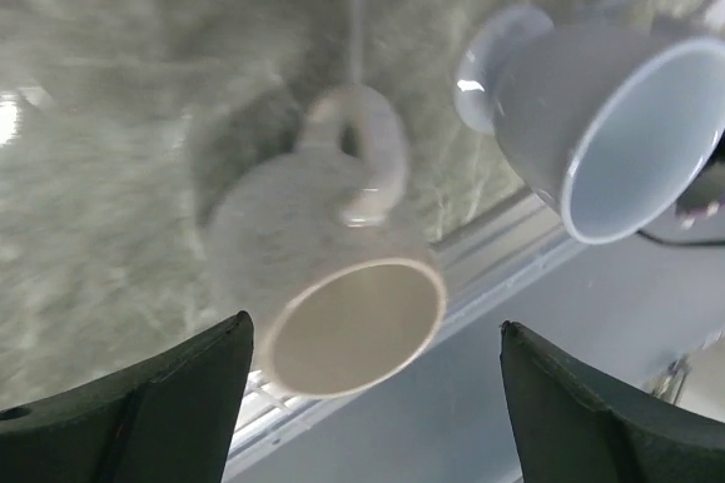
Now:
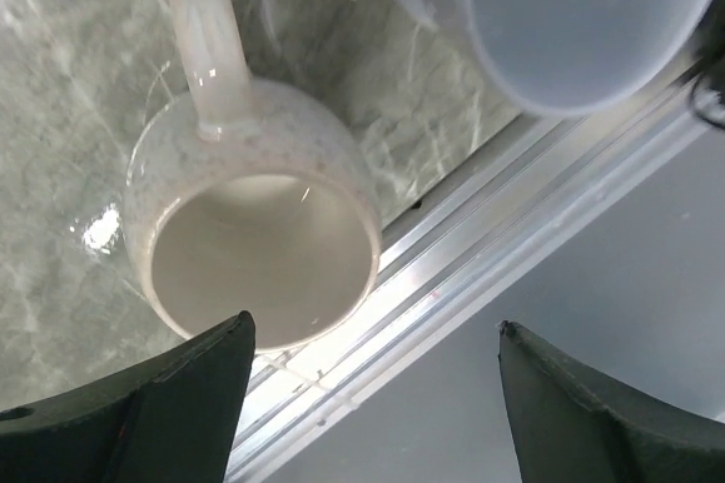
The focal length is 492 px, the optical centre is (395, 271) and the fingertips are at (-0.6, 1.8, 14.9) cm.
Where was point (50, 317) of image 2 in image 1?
[52, 335]
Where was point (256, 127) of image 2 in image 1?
[386, 220]
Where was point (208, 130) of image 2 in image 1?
[352, 219]
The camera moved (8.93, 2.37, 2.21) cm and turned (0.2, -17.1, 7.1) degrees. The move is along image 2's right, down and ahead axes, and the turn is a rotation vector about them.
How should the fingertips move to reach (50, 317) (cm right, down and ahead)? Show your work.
In image 1: (52, 335)
Lens distortion: small
Without the rotation = (52, 335) rotated by (-0.2, 17.1, -7.1) degrees = (245, 356)
Shift in x = 245 - 50 = 195 px
Pixels from centre = 245 - 395 = -150 px
Depth = (focal length × move right - pixels from centre × move ahead) / shift = (492 × 8.93 - (-150) × 2.21) / 195 = (4393.56 - (-331.5)) / 195 = 4725.06 / 195 = 24.2 cm
Right of the camera ≈ -17.2 cm
Down from the camera ≈ 2.3 cm
Offset = (right, down, depth) - fingertips = (-17.2, 2.3, 24.2) - (-0.6, 1.8, 14.9) = (-16.6, 0.5, 9.3) cm
Between the fingers? no
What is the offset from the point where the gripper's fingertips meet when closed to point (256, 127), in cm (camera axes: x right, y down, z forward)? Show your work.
In image 1: (386, 220)
Lens distortion: small
Without the rotation = (386, 220) rotated by (-0.2, 17.1, -7.1) degrees = (530, 212)
Shift in x = 530 - 256 = 274 px
Pixels from centre = 530 - 395 = 135 px
Depth = (focal length × move right - pixels from centre × move ahead) / shift = (492 × 8.93 - 135 × 2.21) / 274 = (4393.56 - 298.35) / 274 = 4095.21 / 274 = 14.9 cm
Right of the camera = (x - centre x) × depth / focal length = (256 - 395) × 14.9 / 492 = -4.2 cm
Down from the camera = (y - centre y) × depth / focal length = (127 - 271) × 14.9 / 492 = -4.4 cm
Offset = (right, down, depth) - fingertips = (-4.2, -4.4, 14.9) - (-0.6, 1.8, 14.9) = (-3.6, -6.2, 0.0) cm
Between the fingers? no
